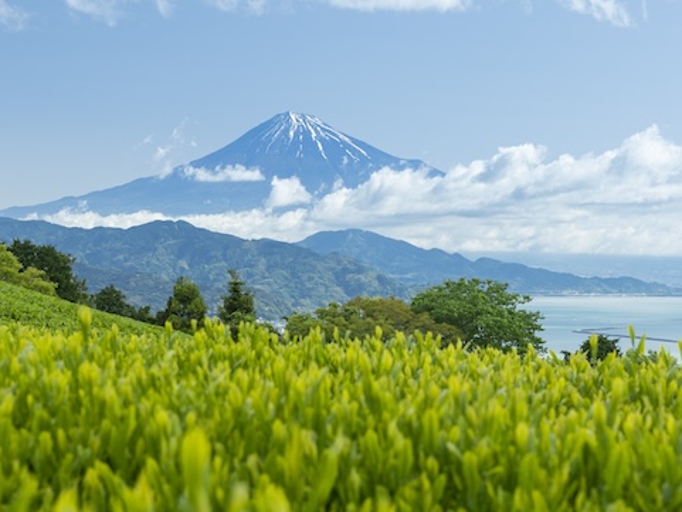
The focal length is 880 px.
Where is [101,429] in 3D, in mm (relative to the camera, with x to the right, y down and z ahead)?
(-1166, 843, 4211)

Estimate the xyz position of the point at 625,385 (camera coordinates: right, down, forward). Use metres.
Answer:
(1.97, 0.90, 6.19)

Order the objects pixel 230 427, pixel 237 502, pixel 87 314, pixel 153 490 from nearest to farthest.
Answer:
pixel 237 502 → pixel 153 490 → pixel 230 427 → pixel 87 314

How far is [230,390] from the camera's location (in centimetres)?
463

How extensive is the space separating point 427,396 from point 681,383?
2.45m

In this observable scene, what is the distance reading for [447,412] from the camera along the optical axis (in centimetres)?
461

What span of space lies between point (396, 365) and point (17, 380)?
2.47m

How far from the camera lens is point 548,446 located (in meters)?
4.14

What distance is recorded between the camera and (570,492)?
3.77 m

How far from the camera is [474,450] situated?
4011mm

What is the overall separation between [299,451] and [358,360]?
8.54ft

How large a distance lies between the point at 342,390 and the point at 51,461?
1741 mm

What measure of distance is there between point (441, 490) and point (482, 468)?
274 mm

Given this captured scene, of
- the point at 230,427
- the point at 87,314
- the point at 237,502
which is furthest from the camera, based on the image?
the point at 87,314

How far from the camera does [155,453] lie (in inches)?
160

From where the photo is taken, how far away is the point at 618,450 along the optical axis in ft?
12.5

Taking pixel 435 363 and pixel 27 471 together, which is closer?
pixel 27 471

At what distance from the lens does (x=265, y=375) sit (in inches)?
227

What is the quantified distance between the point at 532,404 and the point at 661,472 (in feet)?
4.51

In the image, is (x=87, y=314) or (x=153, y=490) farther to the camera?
(x=87, y=314)

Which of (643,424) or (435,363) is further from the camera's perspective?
(435,363)

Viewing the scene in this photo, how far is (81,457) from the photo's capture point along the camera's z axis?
403cm

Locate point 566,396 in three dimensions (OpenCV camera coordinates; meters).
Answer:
(1.48, 0.93, 5.89)
